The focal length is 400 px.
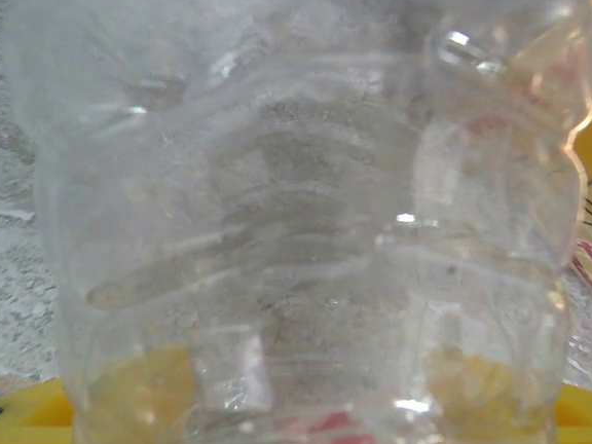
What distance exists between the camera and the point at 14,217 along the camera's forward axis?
0.372 ft

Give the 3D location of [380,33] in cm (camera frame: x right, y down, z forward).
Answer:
(2.8, -6.2, 13.1)

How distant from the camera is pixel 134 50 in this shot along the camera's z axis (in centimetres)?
11.9

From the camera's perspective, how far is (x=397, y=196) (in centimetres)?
13.1

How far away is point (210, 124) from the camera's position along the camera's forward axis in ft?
0.401

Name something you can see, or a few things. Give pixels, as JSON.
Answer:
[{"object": "clear ribbed plastic bottle", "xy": [298, 210]}]

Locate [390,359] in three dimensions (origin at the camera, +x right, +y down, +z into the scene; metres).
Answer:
(0.030, 0.044, 0.128)

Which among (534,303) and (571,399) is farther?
(534,303)

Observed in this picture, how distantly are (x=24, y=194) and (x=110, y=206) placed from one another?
0.023 metres

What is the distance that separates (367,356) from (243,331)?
40 millimetres

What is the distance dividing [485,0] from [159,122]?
12.0 centimetres

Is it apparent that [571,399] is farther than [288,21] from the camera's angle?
No

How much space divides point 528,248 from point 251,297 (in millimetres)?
95

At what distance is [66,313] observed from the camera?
11.5 centimetres

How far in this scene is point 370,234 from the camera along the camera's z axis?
0.426 feet

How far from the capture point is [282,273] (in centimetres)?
12.5

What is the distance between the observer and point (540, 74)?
14.1 centimetres

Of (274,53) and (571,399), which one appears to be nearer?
(571,399)
